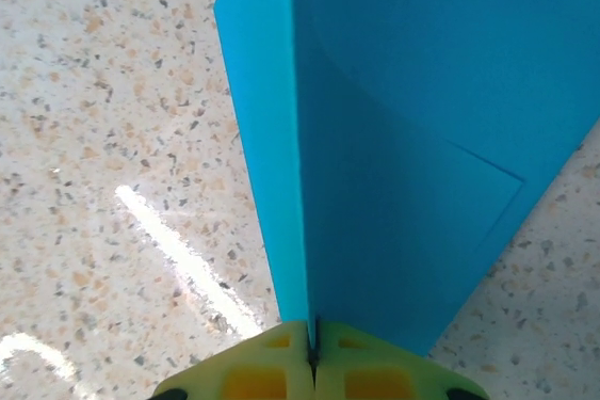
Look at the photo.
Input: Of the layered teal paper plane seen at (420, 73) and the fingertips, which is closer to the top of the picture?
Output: The layered teal paper plane seen at (420, 73) is nearer the top of the picture than the fingertips.
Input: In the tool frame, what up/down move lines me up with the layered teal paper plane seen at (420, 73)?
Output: Go 5.3 cm up.
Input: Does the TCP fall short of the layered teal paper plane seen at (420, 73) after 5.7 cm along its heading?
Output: No.
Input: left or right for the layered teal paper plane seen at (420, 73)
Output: Right, as far as I can tell.
